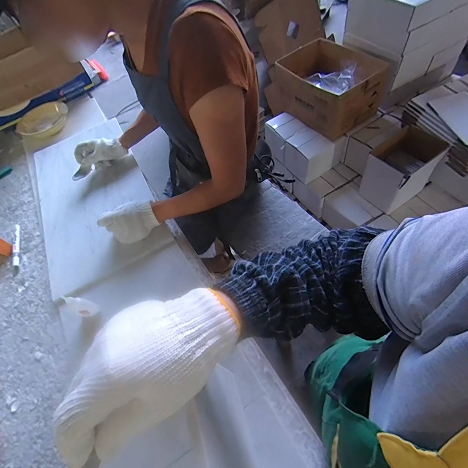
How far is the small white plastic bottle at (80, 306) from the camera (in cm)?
57.4
